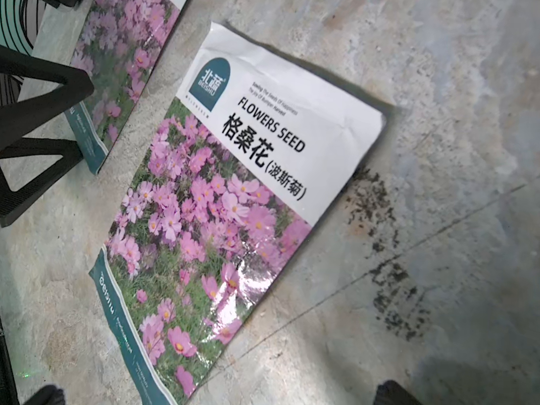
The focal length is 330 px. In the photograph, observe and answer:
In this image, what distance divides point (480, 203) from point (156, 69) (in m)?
0.186

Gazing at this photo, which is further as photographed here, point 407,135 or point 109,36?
point 109,36

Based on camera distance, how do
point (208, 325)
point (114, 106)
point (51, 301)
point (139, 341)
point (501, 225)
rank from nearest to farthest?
point (501, 225)
point (208, 325)
point (139, 341)
point (114, 106)
point (51, 301)

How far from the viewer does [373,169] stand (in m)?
0.124

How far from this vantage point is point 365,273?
4.71 inches

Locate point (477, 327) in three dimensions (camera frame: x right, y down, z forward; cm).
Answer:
(5.5, 3.2, 10.2)

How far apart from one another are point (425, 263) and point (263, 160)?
69mm

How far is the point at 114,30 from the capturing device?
244 mm

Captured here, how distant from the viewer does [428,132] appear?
0.383 ft

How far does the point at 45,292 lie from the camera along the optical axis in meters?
0.261

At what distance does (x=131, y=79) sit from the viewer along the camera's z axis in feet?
0.720

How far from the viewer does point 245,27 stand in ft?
0.550

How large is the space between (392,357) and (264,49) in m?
0.125

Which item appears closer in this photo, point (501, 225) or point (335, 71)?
point (501, 225)

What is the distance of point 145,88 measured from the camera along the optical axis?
0.695ft

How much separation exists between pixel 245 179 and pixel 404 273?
7.0 centimetres

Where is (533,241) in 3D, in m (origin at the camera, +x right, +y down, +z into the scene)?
(0.066, 0.010, 0.099)

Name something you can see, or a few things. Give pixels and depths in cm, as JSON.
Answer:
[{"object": "purple-pink packet", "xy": [216, 226], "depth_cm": 15.4}]
